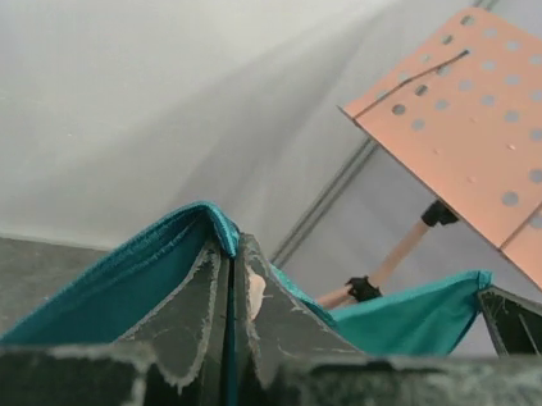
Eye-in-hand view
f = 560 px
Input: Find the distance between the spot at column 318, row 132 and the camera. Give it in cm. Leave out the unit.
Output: 110.2
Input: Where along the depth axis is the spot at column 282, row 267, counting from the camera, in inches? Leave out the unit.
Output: 50.9
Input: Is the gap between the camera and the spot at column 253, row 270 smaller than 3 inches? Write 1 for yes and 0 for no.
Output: 0
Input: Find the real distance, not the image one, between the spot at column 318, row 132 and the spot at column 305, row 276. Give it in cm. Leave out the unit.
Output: 33.3
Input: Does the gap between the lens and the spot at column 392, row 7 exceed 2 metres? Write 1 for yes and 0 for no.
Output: 0
